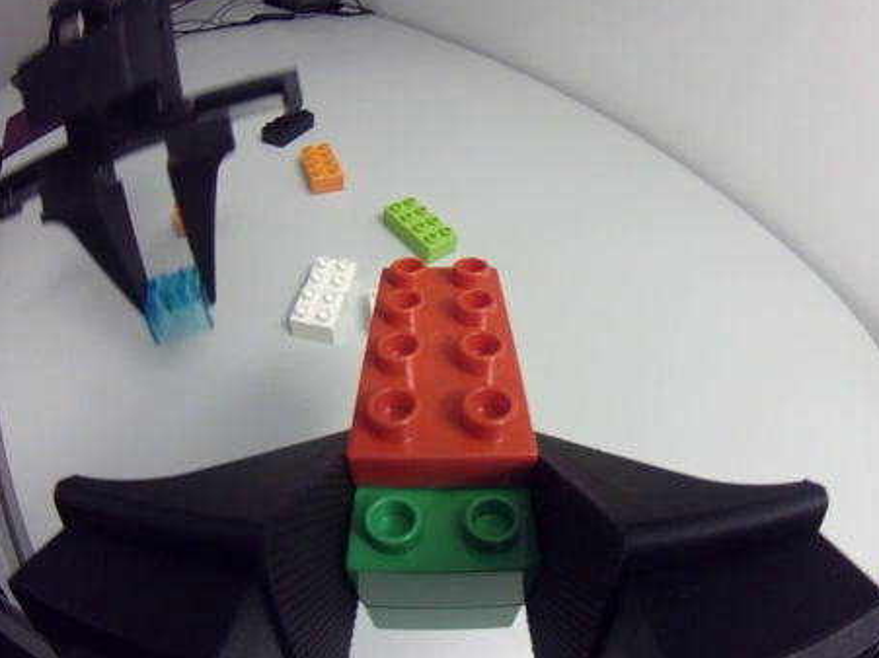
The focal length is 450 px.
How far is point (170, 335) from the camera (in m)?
0.183
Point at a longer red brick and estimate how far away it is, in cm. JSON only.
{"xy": [441, 370], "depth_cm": 8.5}
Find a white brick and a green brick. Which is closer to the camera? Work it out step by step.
White brick: at (322, 298), depth ≈ 29.9 cm
Green brick: at (441, 546), depth ≈ 6.5 cm
Comparison: 6.5 < 29.9
Closer to the camera: green brick
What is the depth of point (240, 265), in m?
0.331
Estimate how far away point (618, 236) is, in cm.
43.7
